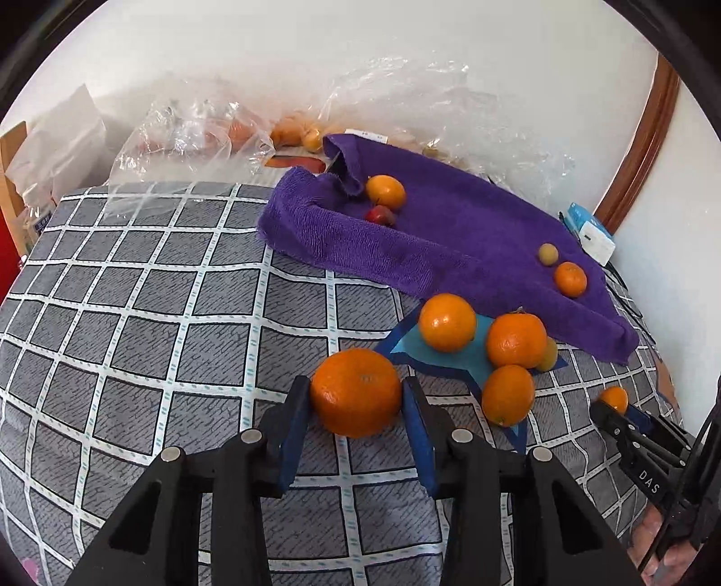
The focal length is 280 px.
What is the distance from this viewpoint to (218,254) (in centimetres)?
16.5

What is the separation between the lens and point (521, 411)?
12.2cm

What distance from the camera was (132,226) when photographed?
160 mm

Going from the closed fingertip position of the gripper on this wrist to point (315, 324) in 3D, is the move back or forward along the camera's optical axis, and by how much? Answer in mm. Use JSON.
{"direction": "forward", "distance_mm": 21}

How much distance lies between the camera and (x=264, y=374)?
124 mm

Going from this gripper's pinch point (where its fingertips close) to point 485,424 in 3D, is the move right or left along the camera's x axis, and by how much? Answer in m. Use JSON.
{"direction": "right", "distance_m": 0.072}

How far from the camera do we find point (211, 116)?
8.36 inches

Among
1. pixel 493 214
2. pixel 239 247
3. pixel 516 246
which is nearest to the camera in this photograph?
pixel 239 247

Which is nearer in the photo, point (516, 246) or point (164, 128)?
point (164, 128)

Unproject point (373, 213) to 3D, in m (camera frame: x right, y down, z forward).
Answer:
(0.013, -0.076, 0.201)

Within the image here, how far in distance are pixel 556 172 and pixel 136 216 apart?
0.553 metres

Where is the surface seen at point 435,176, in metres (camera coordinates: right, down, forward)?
(0.098, -0.166, 0.300)

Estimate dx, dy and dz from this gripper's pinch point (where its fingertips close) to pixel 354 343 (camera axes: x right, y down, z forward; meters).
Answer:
(-0.001, -0.018, 0.020)

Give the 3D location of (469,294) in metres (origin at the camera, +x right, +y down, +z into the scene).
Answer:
(0.077, -0.013, 0.177)

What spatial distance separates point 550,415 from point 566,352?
7.6 centimetres

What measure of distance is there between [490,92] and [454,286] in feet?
1.349

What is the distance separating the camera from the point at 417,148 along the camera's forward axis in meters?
0.337

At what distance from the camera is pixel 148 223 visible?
0.543ft

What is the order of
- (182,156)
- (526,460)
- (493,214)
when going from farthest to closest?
1. (493,214)
2. (182,156)
3. (526,460)

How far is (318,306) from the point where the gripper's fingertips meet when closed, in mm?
53

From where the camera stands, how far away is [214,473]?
2.44 inches

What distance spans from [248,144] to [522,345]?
275 millimetres

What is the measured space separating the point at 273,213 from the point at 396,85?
11.96 inches

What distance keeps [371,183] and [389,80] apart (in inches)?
8.62

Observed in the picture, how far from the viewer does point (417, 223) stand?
0.239 meters

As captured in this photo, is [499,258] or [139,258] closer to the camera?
[139,258]
